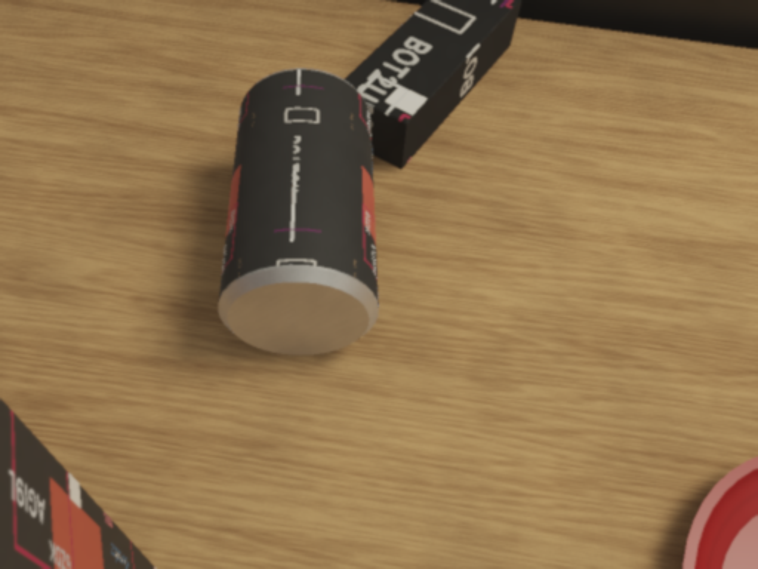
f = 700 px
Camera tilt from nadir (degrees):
34
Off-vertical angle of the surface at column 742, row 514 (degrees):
59
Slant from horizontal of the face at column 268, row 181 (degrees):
23
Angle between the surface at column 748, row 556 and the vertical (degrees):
90
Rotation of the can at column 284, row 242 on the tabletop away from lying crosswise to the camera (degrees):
88
